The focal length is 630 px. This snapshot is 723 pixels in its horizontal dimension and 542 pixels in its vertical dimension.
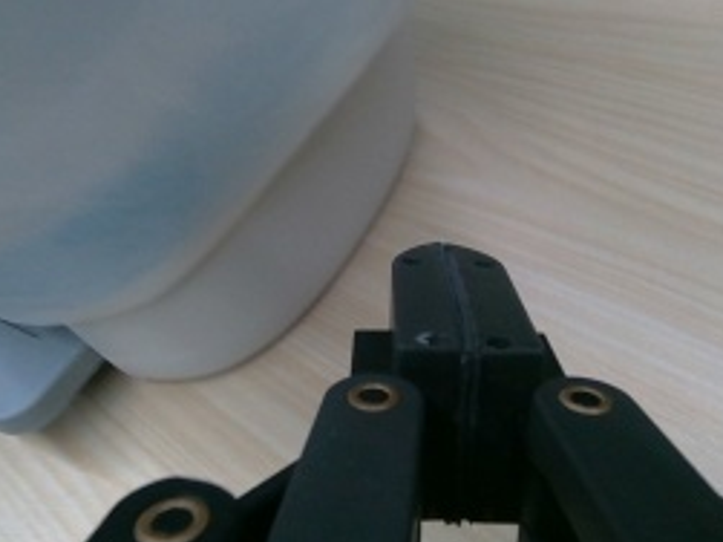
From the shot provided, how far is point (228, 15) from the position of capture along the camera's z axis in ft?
0.390

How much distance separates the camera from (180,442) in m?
0.199

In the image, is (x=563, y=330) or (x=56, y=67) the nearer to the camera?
(x=56, y=67)

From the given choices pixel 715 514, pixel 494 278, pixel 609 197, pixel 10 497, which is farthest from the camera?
pixel 609 197

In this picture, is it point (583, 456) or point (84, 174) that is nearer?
point (583, 456)

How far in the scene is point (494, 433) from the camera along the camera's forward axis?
0.268 ft

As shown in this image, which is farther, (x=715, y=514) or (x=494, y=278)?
(x=494, y=278)

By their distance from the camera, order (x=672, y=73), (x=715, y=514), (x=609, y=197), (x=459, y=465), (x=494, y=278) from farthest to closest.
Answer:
(x=672, y=73)
(x=609, y=197)
(x=494, y=278)
(x=459, y=465)
(x=715, y=514)

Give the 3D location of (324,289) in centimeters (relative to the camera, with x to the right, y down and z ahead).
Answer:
(-1.3, 0.6, 22.0)

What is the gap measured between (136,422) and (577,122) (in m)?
0.201

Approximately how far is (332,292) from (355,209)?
1.21 inches

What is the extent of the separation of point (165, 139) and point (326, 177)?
0.073 metres

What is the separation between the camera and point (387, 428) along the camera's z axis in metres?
0.068

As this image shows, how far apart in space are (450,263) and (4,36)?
0.084 meters

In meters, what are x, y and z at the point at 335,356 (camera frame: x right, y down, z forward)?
(-0.008, 0.028, 0.207)

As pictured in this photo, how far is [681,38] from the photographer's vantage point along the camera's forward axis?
276 mm

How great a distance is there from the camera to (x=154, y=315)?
17.4 centimetres

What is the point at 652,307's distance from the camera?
19.9 cm

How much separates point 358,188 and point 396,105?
0.036 meters

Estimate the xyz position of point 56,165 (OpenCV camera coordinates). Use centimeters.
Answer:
(-5.9, -2.0, 12.1)

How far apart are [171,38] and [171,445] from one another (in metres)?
0.131

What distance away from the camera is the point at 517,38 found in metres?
0.294

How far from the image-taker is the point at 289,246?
0.629 feet
